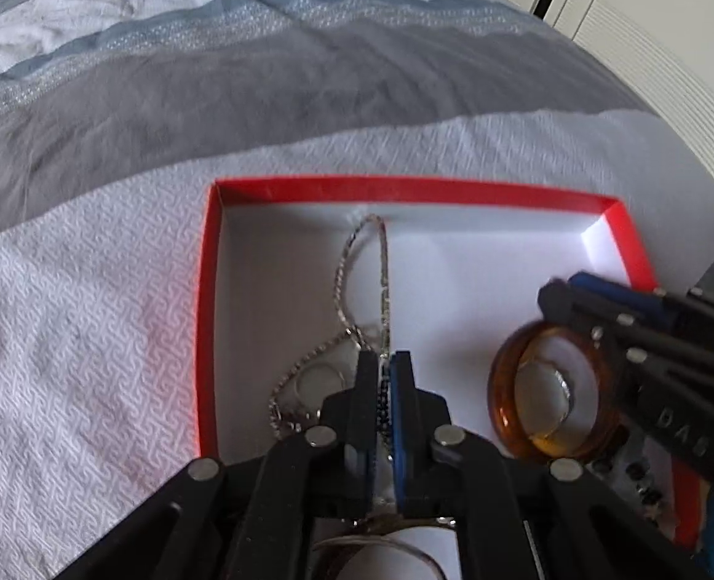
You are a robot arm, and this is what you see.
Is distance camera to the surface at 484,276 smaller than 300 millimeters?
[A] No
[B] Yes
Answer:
B
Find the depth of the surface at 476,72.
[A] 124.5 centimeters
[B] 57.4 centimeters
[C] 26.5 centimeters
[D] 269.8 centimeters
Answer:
C
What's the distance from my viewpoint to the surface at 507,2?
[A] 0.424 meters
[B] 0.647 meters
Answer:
A
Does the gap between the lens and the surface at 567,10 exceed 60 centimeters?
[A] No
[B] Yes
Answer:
B
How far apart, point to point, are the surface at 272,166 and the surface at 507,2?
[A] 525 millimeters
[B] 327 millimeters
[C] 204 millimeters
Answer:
A
